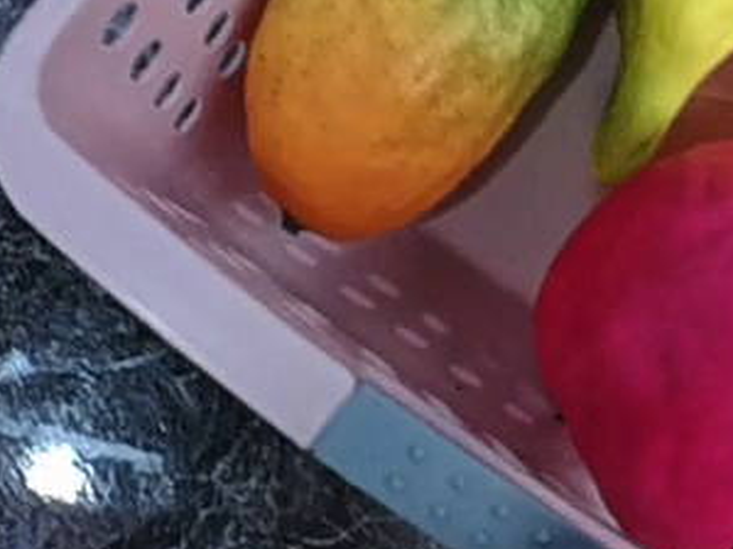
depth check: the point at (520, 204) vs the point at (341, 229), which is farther The point at (520, 204).
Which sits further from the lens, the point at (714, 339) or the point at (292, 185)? The point at (292, 185).
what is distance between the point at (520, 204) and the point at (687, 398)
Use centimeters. Approximately 7.8 centimeters.
